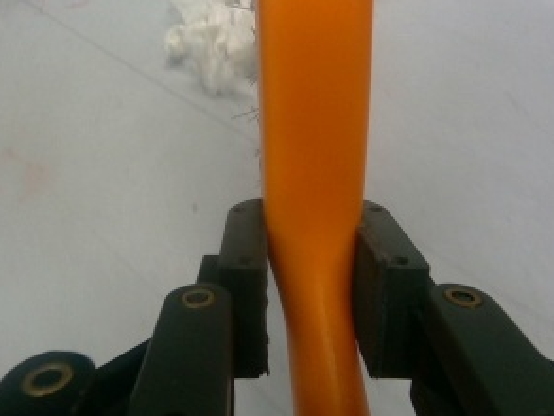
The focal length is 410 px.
the surface at x=534, y=216 distance from viewpoint = 175 millimeters
the surface at x=371, y=110/the surface at x=6, y=33 farther from lens = the surface at x=6, y=33
the surface at x=509, y=23 z distance from camera = 211 millimeters
nearer of the surface at x=396, y=146 and the surface at x=154, y=150 = the surface at x=396, y=146
est. distance the surface at x=534, y=216 to the surface at x=6, y=33 = 371 millimeters
the surface at x=50, y=50 z-depth = 290 millimeters
